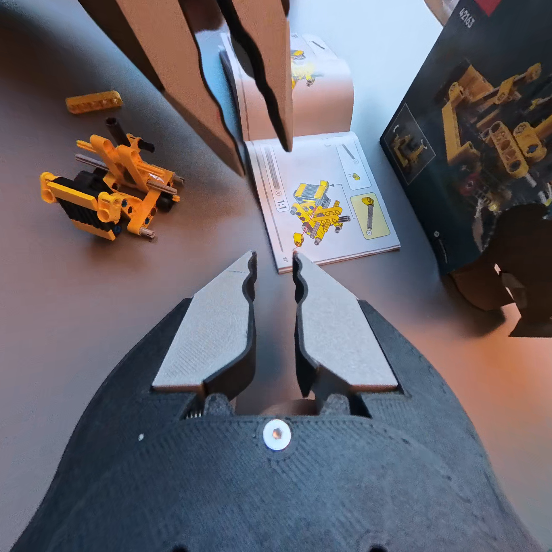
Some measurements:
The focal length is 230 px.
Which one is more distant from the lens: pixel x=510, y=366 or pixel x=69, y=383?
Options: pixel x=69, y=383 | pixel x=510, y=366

pixel x=510, y=366

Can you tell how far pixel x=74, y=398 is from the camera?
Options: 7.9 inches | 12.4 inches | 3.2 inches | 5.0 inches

5.0 inches

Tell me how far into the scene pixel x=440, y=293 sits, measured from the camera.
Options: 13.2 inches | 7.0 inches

7.0 inches

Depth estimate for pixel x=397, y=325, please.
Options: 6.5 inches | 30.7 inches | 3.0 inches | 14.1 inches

6.5 inches

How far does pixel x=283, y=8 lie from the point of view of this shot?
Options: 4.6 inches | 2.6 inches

4.6 inches

